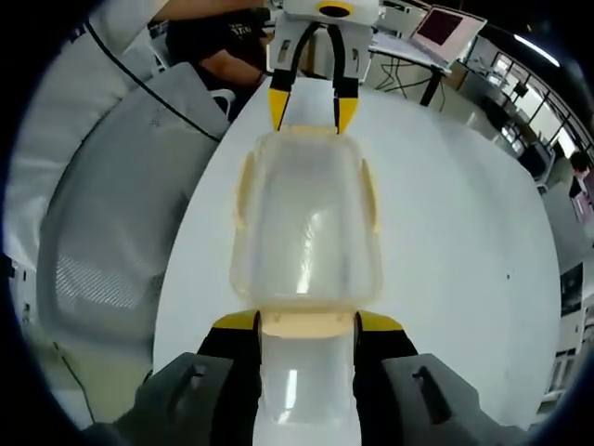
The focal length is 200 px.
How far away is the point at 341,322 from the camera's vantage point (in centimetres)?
11.4

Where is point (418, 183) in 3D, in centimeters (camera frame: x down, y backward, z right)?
(-7.3, -28.6, 19.1)

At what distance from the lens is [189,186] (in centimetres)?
28.1

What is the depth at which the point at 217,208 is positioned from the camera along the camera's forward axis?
0.819ft

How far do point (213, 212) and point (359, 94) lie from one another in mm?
444

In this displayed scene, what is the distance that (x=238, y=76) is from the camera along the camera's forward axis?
1.816ft

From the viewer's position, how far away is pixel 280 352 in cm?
18.0

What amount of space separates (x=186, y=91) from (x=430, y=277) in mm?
468

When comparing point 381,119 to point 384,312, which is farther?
point 381,119

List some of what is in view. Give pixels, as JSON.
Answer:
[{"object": "open screen", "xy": [444, 27]}]

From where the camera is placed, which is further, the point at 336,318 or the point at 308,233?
the point at 308,233

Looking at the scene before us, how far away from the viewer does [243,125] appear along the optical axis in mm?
326

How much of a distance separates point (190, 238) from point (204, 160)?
149mm

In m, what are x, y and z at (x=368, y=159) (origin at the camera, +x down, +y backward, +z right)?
(-0.111, -0.299, 0.107)

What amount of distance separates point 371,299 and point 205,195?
0.261 metres

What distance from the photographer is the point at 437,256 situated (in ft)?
0.762

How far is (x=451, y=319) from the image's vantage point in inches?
7.65

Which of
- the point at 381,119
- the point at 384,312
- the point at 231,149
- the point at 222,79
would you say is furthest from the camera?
the point at 222,79
